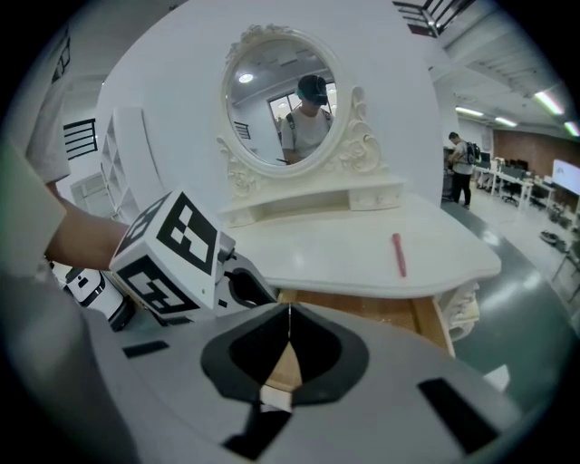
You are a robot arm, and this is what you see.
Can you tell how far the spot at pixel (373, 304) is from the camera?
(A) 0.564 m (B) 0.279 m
B
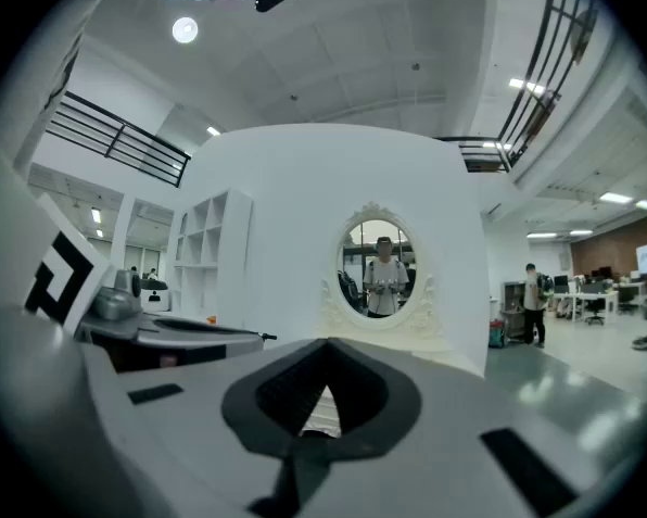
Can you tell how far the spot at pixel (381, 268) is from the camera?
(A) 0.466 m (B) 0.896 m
B
